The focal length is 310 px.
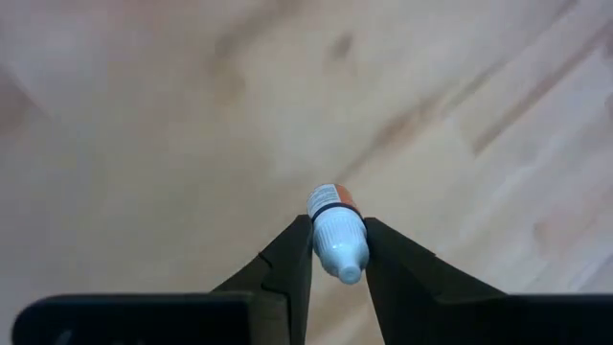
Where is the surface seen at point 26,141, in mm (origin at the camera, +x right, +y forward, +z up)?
(-151, 164, 18)

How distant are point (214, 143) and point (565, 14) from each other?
0.288 meters

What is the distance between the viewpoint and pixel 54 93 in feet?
0.540

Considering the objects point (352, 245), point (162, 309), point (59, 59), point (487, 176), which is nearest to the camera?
point (162, 309)

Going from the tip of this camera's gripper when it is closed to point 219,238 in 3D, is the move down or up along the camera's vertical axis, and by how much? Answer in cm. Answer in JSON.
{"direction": "down", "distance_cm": 2.1}

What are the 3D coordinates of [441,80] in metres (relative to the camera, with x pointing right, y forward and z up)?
(0.095, 0.223, 0.068)

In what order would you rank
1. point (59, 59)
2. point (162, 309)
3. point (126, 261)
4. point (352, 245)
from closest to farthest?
point (162, 309), point (352, 245), point (59, 59), point (126, 261)

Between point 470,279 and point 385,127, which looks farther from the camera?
point 385,127

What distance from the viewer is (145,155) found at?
180 millimetres

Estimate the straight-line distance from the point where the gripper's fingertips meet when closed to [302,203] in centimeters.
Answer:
9.9

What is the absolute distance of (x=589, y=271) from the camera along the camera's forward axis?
28.6 cm

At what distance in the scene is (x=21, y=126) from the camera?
0.163 m

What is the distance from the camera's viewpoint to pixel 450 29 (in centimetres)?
22.0

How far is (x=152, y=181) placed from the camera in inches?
7.18

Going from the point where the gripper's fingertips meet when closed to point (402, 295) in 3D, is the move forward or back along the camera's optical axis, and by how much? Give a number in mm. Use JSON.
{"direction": "back", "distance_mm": 39}

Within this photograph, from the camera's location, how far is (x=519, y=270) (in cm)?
26.4

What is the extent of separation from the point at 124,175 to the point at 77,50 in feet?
0.233

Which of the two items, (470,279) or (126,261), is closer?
(470,279)

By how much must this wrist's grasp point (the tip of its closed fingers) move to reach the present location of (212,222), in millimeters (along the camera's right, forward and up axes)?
(-71, 84, -10)

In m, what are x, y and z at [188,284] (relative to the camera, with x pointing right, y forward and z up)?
(-0.076, 0.194, -0.068)

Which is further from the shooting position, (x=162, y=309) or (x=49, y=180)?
(x=49, y=180)

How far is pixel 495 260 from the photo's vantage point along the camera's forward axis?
25.5 centimetres

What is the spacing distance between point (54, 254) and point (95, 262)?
0.021 metres

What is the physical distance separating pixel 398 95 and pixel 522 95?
11.0 cm

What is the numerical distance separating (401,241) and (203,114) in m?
0.144

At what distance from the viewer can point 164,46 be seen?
175 mm

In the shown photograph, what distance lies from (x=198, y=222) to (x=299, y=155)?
0.076 metres
